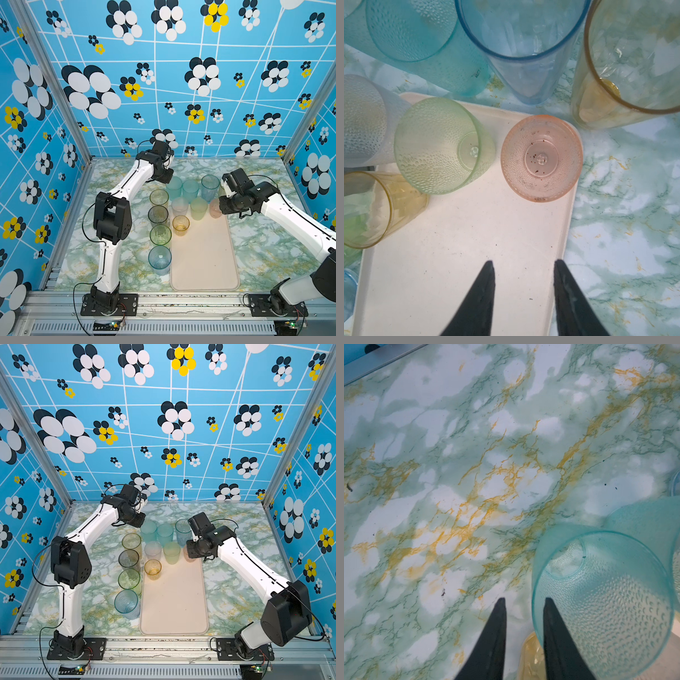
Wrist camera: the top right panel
distance left right from fingers to the tray at x=457, y=276?
(a) 89 mm left
(b) 89 mm right
a
How far off is the tray at x=457, y=276 from whoever took this picture?
(a) 119 mm
(b) 570 mm
(c) 1250 mm
(d) 260 mm
d
The tray at x=457, y=276: how far above or below the gripper axis, as the wrist camera sees it?
(a) 162 mm up
(b) 162 mm down
b
